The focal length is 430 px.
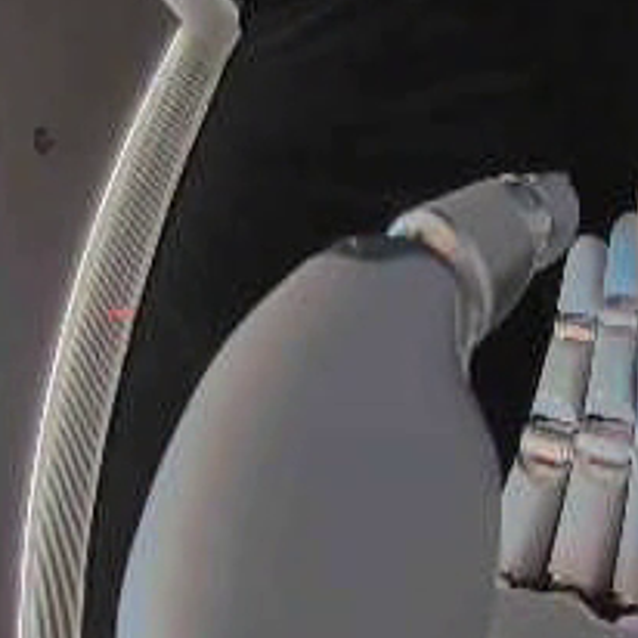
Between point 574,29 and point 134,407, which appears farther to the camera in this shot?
point 134,407

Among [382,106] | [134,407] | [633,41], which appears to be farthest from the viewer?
[134,407]

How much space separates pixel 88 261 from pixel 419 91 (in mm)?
1027

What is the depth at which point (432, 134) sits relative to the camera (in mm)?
740

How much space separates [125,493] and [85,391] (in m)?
0.280

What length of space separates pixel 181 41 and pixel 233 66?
210mm

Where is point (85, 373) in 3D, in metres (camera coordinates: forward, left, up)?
(1.241, 0.720, -0.119)

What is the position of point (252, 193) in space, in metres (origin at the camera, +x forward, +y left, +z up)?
(1.041, 0.168, 0.240)

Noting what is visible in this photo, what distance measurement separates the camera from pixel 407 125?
2.575ft

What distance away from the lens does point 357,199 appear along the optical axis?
0.815m

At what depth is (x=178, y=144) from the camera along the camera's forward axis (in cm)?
133.5

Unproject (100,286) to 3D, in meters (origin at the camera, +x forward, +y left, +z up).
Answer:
(1.260, 0.672, 0.081)

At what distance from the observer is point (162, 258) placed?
1.267m

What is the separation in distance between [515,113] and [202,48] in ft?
3.645

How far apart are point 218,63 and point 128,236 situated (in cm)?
53.1

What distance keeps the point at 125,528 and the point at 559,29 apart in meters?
1.390

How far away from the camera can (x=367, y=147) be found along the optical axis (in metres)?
0.836

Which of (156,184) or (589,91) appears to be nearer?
(589,91)

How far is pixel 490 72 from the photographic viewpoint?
0.692 meters

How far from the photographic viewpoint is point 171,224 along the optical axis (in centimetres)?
127.7

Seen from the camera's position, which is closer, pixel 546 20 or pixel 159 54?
pixel 546 20

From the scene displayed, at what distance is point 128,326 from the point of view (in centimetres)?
129.4

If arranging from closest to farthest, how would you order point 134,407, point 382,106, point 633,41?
point 633,41
point 382,106
point 134,407
